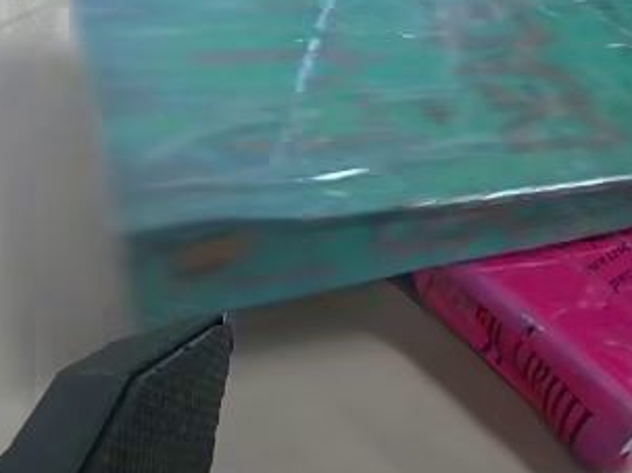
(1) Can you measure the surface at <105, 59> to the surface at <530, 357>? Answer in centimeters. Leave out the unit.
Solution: 12.8
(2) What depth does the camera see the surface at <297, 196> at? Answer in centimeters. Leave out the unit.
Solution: 18.3
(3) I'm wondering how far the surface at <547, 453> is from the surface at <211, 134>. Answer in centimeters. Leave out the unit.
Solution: 10.7
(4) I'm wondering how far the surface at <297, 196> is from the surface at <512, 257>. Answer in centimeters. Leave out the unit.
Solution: 5.8
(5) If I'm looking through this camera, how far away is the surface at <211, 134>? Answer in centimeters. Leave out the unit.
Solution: 19.6
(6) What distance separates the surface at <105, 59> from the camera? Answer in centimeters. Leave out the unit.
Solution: 21.5
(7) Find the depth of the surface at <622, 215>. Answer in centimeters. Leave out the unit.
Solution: 20.8
